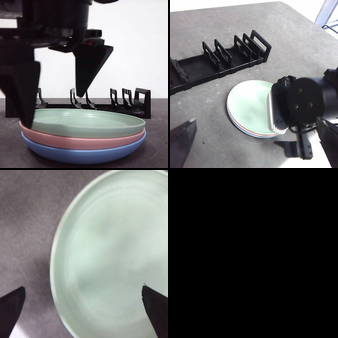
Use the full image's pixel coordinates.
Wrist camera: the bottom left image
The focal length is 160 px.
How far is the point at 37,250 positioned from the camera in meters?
0.178

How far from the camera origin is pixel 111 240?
196 millimetres

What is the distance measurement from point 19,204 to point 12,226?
0.081 feet

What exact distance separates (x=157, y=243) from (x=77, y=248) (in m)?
0.113

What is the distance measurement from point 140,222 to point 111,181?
0.067 meters

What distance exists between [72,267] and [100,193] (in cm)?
8.7

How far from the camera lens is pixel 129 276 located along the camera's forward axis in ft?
0.680

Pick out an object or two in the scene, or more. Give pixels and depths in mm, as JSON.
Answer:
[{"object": "green plate", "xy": [122, 250], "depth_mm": 202}]

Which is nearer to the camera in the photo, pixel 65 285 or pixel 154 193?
pixel 65 285

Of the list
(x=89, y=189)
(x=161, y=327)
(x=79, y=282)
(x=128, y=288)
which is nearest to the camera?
(x=161, y=327)

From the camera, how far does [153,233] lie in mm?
212

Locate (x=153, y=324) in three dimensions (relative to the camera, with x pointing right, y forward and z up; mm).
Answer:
(46, 106, -47)

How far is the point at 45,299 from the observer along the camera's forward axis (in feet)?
0.609

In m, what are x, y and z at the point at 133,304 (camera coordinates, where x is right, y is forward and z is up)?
(0.066, 0.211, -0.068)

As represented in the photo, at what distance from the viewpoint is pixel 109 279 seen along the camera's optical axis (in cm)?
19.9

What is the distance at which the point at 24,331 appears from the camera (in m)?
0.183

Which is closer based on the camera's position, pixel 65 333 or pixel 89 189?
pixel 89 189

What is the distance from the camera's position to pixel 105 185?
0.548 feet
